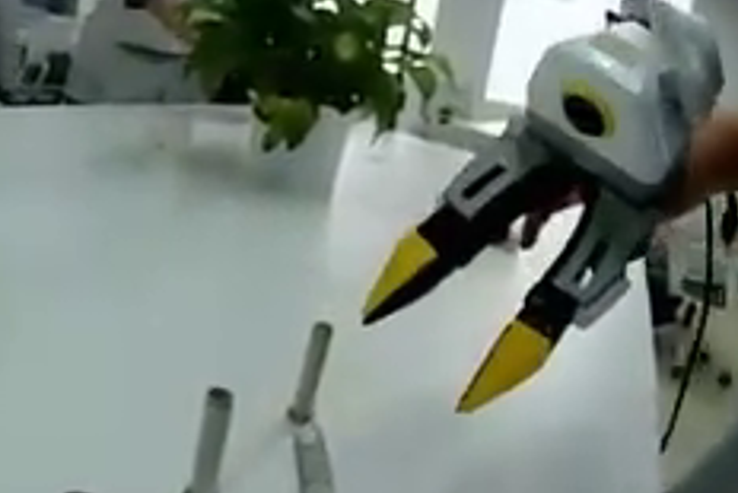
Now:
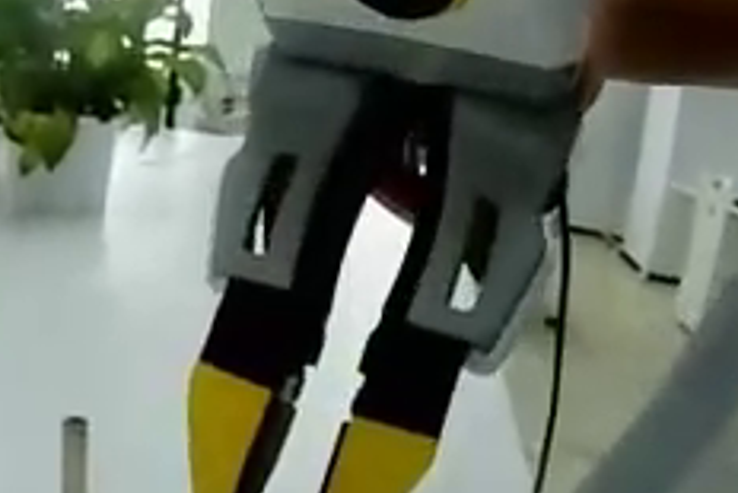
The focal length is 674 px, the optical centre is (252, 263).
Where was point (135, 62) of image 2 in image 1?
[374, 63]
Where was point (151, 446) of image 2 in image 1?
[364, 373]
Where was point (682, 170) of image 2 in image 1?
out of view
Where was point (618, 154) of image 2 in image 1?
out of view
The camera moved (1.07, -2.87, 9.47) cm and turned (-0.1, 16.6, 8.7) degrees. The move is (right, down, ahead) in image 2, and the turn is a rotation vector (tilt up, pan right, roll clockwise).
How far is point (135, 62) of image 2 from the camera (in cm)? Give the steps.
Same point in image 1: (374, 63)
Lens distortion: too large to triangulate
Depth by eye ~ 80.5 cm
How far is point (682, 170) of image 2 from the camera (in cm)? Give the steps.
Same point in image 1: out of view, so can't triangulate
Depth by eye ~ 409.9 cm
